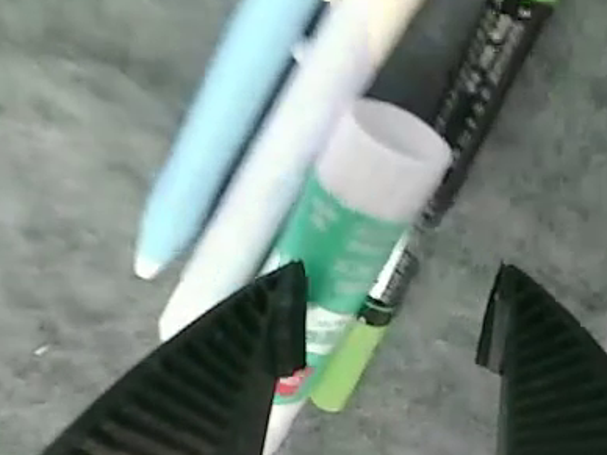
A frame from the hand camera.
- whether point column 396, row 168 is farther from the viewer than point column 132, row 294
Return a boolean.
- False
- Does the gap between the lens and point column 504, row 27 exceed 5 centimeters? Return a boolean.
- True
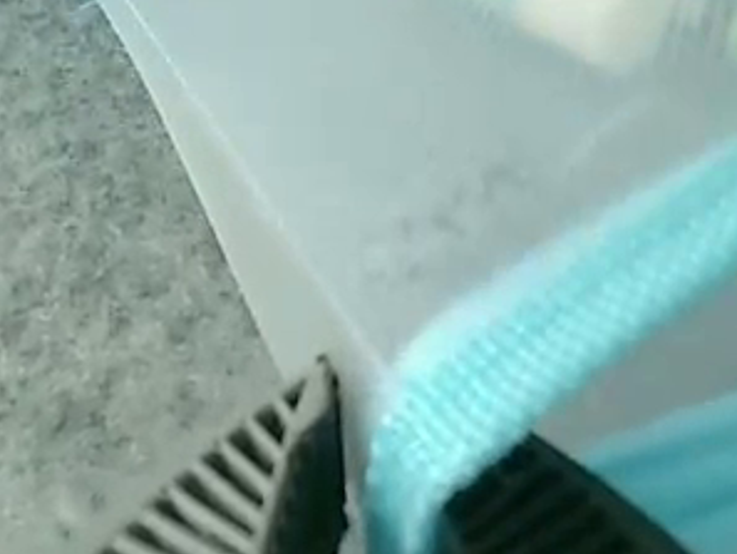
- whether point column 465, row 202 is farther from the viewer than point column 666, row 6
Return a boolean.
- False
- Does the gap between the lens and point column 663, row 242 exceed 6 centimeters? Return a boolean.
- True
